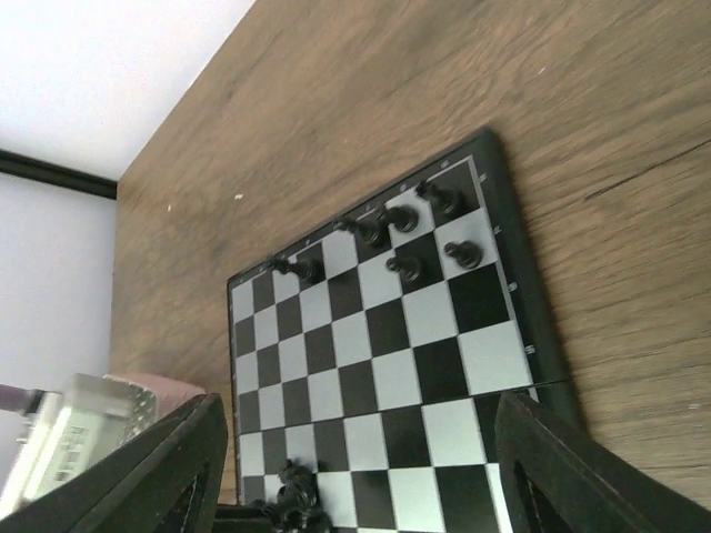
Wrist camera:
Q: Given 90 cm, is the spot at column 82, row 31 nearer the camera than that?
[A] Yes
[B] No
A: A
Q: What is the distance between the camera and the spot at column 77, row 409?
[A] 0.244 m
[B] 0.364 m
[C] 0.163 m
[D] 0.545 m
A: C
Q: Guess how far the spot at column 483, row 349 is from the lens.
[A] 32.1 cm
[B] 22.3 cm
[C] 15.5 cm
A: B
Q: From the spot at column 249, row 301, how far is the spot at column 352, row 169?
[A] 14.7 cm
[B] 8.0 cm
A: A
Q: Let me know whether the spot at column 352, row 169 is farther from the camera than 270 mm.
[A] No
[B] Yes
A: B
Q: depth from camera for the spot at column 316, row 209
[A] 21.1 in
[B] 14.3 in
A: B
